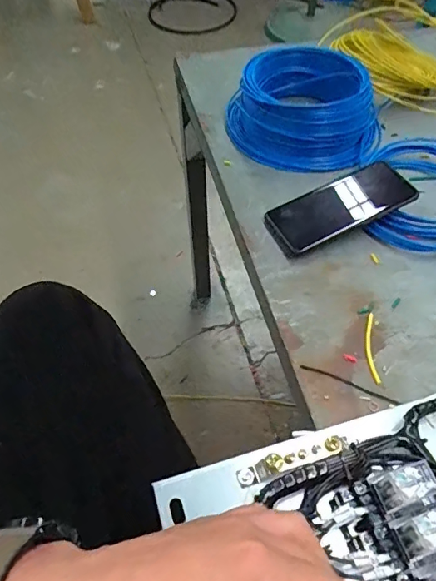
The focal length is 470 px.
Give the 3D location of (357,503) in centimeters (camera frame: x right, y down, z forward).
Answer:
(10.0, 15.2, 33.4)

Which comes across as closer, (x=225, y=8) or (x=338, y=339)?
(x=338, y=339)

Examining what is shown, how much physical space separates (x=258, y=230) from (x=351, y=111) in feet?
0.72

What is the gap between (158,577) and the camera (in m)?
0.21

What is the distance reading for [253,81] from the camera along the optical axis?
2.124ft

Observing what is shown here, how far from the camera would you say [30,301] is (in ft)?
1.68

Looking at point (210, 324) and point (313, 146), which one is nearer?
point (313, 146)

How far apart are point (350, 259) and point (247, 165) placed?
7.87 inches

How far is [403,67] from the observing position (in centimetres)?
72.7

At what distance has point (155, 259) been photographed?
167.1 cm

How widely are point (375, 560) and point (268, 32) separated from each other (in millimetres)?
2672

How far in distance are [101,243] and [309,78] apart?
3.347 ft

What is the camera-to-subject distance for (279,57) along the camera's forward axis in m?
0.65

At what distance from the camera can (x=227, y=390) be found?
113.1 cm

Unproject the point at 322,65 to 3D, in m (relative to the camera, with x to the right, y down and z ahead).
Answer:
(0.151, -0.326, 0.675)

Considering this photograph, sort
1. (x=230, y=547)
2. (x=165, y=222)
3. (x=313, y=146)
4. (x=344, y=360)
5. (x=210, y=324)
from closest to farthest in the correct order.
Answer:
(x=230, y=547), (x=344, y=360), (x=313, y=146), (x=210, y=324), (x=165, y=222)

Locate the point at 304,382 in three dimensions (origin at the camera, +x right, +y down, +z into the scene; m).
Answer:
(0.080, 0.085, 0.431)

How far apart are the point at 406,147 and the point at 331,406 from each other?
37.4 centimetres

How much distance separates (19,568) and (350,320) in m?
0.35

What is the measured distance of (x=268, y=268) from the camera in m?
0.51

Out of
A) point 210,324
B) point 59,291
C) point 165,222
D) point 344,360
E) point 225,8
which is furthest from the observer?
point 225,8

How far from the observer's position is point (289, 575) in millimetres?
215

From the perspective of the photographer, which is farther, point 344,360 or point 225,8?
point 225,8
